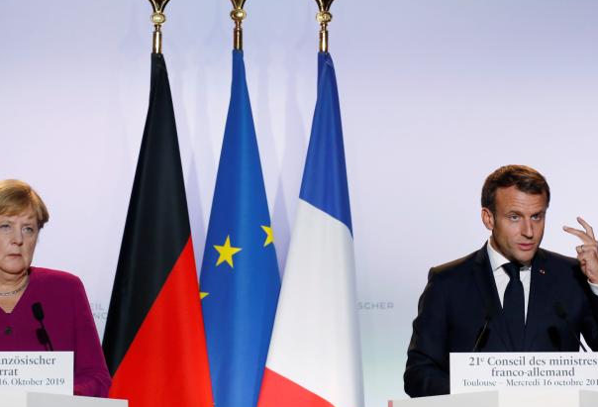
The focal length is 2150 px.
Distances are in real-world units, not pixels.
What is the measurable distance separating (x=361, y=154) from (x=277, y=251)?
642mm

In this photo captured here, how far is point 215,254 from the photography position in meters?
9.42

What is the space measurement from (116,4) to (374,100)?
1320 mm

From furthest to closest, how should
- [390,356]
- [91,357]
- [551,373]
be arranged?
[390,356] > [91,357] > [551,373]

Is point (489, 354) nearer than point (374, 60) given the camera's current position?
Yes

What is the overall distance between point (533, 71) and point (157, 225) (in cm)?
216

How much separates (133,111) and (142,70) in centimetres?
21

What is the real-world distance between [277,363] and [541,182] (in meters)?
1.36

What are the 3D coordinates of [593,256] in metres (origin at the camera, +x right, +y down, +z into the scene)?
(1.11, 0.20, 8.12)

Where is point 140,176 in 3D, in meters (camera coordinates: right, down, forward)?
(-0.69, -0.12, 9.29)

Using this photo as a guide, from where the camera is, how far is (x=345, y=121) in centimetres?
1027

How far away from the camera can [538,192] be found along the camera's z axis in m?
8.41

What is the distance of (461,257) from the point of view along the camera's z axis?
30.1 ft

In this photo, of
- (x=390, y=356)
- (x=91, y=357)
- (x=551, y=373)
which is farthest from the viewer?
(x=390, y=356)

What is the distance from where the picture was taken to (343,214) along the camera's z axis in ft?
30.8

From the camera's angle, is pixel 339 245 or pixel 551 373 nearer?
pixel 551 373

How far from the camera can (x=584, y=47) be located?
406 inches

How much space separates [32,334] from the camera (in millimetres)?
8350

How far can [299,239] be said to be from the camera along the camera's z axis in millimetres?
9323

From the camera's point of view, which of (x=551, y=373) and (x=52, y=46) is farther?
(x=52, y=46)

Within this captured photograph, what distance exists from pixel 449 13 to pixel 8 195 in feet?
9.41

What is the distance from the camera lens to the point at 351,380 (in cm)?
893

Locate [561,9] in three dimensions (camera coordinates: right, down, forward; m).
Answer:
(1.26, -0.93, 10.35)
